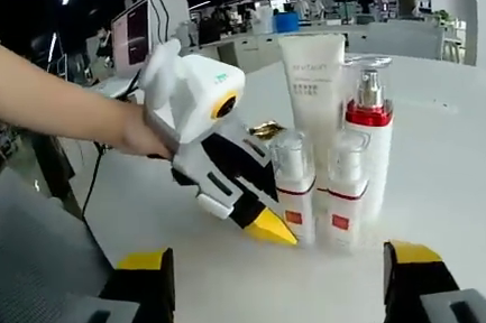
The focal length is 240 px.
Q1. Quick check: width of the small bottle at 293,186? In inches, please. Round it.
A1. Looks like 1 in.

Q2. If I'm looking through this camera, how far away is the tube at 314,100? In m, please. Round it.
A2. The depth is 0.20 m.

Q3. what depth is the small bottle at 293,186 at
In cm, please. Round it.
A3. About 17 cm from the camera.

